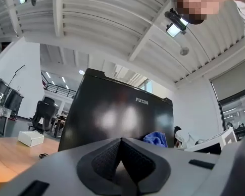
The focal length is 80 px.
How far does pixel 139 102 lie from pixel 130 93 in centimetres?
4.4

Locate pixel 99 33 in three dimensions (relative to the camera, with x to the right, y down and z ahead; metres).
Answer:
(-0.515, -1.496, 1.427)

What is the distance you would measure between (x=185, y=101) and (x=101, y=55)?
110.06 inches

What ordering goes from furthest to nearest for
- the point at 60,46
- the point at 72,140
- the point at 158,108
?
1. the point at 60,46
2. the point at 158,108
3. the point at 72,140

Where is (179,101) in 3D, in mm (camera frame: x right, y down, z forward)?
(1935, 115, 2242)

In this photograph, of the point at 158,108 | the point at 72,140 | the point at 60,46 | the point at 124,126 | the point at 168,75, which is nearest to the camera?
the point at 72,140

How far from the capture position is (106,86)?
234 mm

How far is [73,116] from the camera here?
172 mm

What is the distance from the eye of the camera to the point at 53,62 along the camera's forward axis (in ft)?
15.451

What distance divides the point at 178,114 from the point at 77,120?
2841 millimetres

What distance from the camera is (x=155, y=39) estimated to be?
138.7cm

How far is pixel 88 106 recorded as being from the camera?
0.637 feet

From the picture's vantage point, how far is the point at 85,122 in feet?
0.584

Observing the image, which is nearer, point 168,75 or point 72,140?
point 72,140

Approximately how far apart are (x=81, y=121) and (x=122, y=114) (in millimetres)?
115

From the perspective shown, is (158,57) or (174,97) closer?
(158,57)

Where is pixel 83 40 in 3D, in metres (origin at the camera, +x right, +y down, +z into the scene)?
(-0.949, -1.429, 1.511)

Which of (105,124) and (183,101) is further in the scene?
(183,101)

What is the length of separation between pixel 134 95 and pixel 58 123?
11.378 feet

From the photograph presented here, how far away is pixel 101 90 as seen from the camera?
0.737ft

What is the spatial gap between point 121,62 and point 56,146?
2041mm

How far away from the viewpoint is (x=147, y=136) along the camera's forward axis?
0.629 ft

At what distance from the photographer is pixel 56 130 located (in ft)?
7.507
